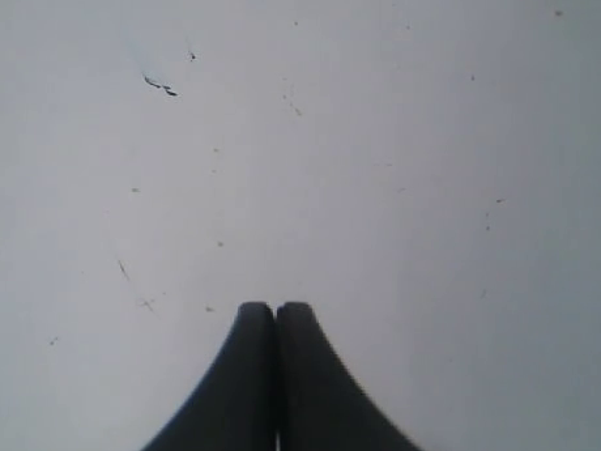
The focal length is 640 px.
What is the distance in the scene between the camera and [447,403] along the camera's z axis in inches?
8.79

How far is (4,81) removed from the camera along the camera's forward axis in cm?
23.8

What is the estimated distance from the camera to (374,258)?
0.23 meters

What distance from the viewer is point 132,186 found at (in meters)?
0.23

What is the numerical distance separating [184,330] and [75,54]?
4.40 inches

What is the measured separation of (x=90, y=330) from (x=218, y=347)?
4.6 centimetres

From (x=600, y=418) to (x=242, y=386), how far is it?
175 mm

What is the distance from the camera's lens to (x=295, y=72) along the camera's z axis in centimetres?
23.5

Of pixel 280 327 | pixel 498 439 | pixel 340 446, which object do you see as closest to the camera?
pixel 340 446

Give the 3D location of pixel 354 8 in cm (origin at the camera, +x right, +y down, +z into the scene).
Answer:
(2.0, -8.1, 23.6)

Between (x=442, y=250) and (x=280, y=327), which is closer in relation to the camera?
(x=280, y=327)

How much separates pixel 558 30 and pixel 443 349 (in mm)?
120

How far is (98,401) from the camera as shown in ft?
0.74

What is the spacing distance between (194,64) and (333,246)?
0.09m

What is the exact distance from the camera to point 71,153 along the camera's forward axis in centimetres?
23.5

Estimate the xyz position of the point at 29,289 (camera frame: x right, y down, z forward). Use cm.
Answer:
(-9.8, 2.3, 23.1)

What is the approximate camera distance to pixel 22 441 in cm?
22.7

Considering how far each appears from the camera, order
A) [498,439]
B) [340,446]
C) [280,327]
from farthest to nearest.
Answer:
[498,439] → [280,327] → [340,446]

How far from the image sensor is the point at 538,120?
23.0 cm

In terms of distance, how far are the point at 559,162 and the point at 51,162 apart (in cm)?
18.2

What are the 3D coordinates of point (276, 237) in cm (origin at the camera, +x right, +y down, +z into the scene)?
(-0.9, 0.4, 23.0)

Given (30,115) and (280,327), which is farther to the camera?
(30,115)
